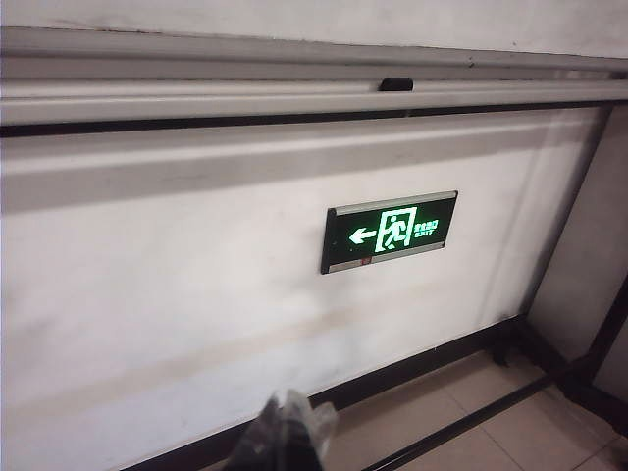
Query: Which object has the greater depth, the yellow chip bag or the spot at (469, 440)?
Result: Yellow chip bag not found
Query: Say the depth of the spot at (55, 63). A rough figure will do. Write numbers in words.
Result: Thirty-two centimetres
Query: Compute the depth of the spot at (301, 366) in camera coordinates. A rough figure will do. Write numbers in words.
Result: One hundred sixteen centimetres
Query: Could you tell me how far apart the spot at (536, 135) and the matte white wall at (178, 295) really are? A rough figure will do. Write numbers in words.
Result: Ninety-nine centimetres
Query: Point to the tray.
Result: No tray in this image
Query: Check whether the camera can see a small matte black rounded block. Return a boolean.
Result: True
